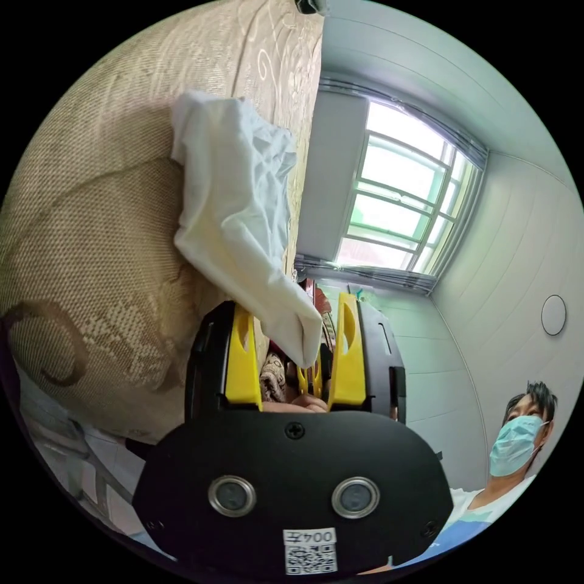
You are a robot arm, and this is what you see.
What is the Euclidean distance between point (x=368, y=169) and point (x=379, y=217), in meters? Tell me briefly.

Straight-line distance, point (x=368, y=169) to point (x=379, y=217): 0.690 m.

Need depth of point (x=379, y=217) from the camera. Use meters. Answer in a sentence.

Relative to the camera, point (x=379, y=217) sits at a depth of 2.093 m.

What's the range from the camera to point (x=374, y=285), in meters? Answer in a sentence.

Point (x=374, y=285) lies at roughly 2.603 m from the camera.

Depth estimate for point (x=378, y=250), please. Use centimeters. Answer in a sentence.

Along the camera's viewing axis, point (x=378, y=250) is 245.8 cm out.

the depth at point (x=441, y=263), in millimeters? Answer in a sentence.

The estimated depth of point (x=441, y=263) from the camera is 2266 mm.

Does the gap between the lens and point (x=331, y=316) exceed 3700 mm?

no

